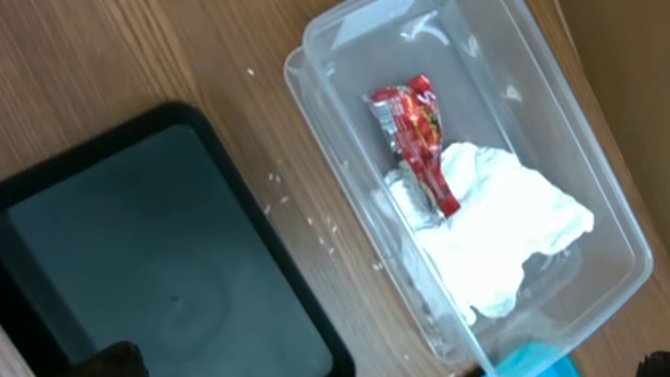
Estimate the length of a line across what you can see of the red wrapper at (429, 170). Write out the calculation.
Physical span: about 12.8 cm
Edges: (397, 86), (447, 217)
Apparent span = sqrt((447 - 397)^2 + (217 - 86)^2) = 140 px
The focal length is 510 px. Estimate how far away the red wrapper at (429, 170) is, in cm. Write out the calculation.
Distance from the camera = focal length * physical span / apparent span = 510 * 12.8 / 140 = 46.6 cm
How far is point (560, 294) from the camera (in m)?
0.51
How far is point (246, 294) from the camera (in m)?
0.43
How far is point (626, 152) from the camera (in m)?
0.58
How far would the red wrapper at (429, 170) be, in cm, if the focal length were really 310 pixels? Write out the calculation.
Distance from the camera = focal length * physical span / apparent span = 310 * 12.8 / 140 = 28.3 cm
